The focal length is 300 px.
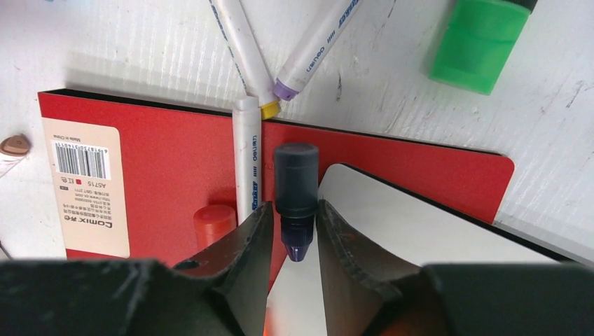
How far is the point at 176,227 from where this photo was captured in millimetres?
166

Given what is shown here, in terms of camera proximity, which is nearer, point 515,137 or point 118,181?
point 515,137

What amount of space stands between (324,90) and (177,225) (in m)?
0.107

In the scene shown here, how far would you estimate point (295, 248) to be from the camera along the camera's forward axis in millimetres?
145

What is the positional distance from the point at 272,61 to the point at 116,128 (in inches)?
3.34

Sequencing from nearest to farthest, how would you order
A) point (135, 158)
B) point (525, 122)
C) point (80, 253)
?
point (525, 122) → point (135, 158) → point (80, 253)

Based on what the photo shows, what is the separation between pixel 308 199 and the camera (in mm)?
135

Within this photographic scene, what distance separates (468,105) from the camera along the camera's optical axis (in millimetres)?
136

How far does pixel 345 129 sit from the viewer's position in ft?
0.488

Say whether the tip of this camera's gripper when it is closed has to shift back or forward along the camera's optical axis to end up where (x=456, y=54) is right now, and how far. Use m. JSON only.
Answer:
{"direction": "back", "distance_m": 0.031}

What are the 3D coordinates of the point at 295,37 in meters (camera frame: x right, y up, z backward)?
(-0.001, 0.062, -0.139)

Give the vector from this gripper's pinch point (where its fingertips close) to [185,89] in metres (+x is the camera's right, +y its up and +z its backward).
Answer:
(-0.056, 0.060, -0.006)

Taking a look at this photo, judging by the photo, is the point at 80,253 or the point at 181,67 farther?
the point at 80,253

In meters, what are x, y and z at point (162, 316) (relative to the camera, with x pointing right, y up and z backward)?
(-0.016, -0.017, -0.035)

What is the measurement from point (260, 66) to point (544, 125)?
131mm

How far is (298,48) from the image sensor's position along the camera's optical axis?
0.134 meters

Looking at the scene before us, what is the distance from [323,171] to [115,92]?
121mm

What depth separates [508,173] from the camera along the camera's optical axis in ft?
0.460

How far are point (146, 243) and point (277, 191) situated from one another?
90mm

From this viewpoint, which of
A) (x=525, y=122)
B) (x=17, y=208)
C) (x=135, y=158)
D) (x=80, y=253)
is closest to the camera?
(x=525, y=122)

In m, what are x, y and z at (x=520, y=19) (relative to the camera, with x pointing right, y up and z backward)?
(0.082, 0.056, -0.110)

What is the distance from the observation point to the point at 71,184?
16.4 cm

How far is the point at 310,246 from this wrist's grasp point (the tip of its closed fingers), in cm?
2.6

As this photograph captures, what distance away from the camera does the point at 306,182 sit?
13.2 cm

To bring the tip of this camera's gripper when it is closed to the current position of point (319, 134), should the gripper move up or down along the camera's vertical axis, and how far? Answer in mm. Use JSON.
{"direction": "up", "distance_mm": 35}

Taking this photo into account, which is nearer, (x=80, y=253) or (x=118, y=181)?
(x=118, y=181)

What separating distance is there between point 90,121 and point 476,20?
0.178 m
